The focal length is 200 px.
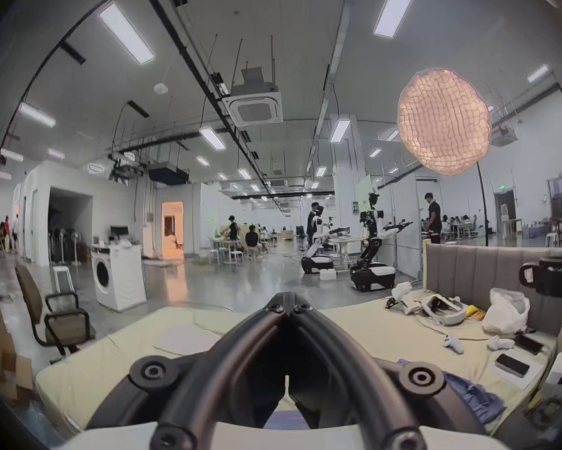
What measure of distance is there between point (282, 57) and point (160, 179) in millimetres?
5932

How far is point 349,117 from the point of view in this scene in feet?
20.48

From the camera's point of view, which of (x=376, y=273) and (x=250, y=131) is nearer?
(x=376, y=273)

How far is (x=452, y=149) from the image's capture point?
1.00m

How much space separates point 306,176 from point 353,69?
4.80m

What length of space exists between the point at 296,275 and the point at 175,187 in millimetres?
5959

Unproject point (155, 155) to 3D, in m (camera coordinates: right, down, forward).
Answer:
(-5.218, -2.769, 6.630)

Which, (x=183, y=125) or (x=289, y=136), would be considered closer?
(x=183, y=125)

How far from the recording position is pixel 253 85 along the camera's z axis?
2.86 m

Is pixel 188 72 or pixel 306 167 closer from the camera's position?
pixel 188 72

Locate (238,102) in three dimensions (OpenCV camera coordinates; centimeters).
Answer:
(-78.9, -215.0, 295.3)

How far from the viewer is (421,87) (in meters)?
0.94

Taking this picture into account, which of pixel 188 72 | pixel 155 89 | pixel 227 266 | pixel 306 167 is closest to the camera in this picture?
pixel 155 89

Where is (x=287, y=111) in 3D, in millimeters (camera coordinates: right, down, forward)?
(182, -3957, 6023)

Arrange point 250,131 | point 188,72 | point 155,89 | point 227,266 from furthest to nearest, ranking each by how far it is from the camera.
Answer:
point 250,131, point 227,266, point 188,72, point 155,89

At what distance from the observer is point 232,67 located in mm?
3853

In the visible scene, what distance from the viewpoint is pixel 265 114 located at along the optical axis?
3.40 metres

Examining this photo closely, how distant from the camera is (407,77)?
3700 mm

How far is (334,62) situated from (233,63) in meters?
2.58

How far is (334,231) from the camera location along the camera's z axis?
14.158 feet

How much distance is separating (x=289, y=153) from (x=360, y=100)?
4.08 m

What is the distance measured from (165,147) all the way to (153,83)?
3.18 meters

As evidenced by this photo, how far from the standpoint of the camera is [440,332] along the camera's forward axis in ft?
2.02
